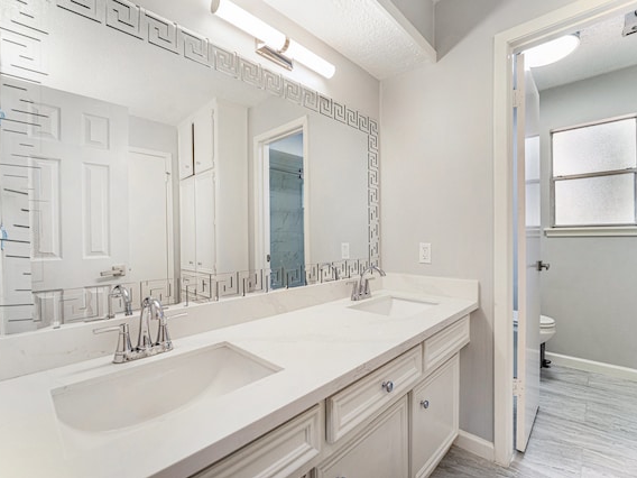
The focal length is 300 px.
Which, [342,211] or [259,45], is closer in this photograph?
[259,45]

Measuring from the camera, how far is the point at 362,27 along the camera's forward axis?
1399mm

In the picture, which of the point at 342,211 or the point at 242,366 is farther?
the point at 342,211

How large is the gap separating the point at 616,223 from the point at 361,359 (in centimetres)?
273

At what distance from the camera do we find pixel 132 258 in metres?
0.94

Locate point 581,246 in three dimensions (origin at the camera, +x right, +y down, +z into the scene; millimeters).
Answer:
(2194, 62, 2489)

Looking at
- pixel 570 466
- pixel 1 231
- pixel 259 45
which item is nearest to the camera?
pixel 1 231

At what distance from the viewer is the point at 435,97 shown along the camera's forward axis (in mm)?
1675

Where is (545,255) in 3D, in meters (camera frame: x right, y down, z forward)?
(2.02, 0.15, 2.66)

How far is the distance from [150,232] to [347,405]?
78 centimetres

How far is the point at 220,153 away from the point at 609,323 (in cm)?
313

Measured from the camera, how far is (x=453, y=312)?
1328 mm

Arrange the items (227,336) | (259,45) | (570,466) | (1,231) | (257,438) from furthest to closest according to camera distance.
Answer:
1. (570,466)
2. (259,45)
3. (227,336)
4. (1,231)
5. (257,438)

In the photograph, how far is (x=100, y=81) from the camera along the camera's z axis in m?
0.88

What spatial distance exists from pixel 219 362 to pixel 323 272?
73 centimetres

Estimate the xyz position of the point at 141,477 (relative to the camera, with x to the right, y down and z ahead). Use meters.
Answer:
(-0.24, 0.33, 0.42)

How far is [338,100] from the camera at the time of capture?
163cm

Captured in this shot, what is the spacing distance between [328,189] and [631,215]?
96.9 inches

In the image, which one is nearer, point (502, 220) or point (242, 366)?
point (242, 366)

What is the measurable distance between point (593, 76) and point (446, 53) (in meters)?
1.75

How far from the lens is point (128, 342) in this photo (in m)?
0.85

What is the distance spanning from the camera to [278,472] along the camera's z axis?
0.62 metres

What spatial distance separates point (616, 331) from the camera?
2353mm
